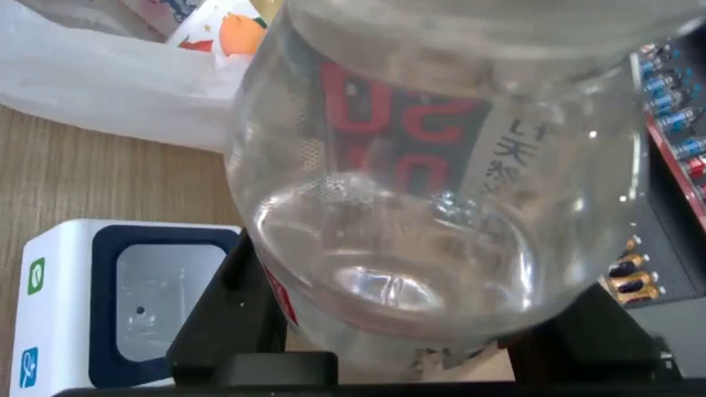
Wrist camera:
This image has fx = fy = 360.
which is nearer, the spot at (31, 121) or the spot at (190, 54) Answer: The spot at (31, 121).
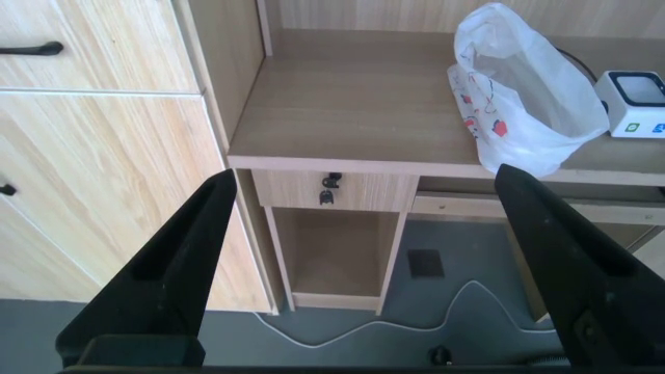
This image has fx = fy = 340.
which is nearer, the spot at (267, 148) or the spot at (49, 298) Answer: The spot at (267, 148).
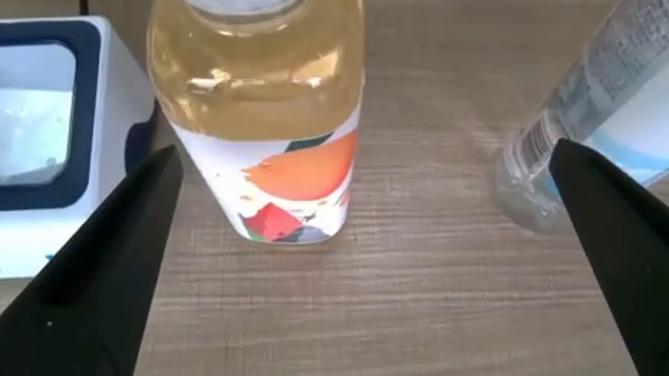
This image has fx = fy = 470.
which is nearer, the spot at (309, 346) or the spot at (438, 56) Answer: The spot at (309, 346).
